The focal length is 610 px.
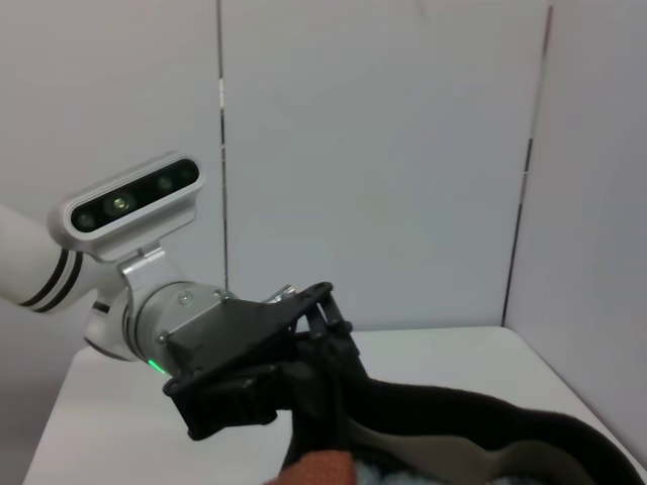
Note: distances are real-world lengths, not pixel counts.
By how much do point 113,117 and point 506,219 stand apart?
0.548m

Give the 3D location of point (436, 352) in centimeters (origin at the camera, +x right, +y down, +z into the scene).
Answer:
(14.6, 14.9, 84.7)

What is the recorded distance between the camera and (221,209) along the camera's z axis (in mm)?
819

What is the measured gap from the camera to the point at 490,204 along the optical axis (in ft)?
2.857

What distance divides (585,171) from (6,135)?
2.261 ft

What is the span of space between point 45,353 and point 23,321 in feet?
0.174

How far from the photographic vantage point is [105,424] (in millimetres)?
680

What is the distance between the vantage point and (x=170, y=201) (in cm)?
35.4

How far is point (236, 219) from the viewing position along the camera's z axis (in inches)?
32.45

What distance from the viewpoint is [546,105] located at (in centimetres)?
79.2

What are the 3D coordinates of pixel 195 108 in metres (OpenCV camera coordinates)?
(-0.169, -0.170, 0.769)

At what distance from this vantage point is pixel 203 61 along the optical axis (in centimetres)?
75.1

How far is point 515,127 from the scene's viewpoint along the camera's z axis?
0.836m

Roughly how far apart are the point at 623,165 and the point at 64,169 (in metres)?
0.651

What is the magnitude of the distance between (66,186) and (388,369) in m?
0.473

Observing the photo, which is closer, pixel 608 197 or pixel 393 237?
pixel 608 197

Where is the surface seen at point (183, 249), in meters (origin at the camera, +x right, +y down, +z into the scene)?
(-0.199, 0.006, 0.831)

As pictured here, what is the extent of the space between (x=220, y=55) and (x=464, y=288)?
0.474 m

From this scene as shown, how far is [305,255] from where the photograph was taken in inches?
33.71
